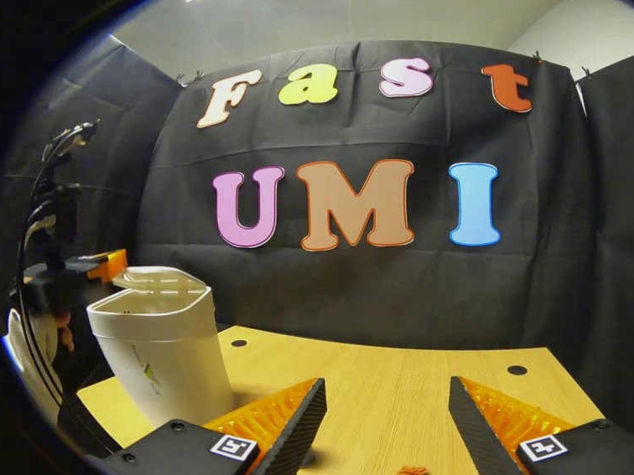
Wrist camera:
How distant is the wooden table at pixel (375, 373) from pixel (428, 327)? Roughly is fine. 11 inches
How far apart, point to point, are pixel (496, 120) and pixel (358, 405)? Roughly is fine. 44 inches
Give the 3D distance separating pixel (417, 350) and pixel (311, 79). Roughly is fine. 47 inches
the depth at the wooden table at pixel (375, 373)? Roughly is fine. 24 inches
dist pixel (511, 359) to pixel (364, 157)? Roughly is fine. 34 inches
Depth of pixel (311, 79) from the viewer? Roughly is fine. 38 inches
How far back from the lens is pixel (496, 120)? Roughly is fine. 31 inches
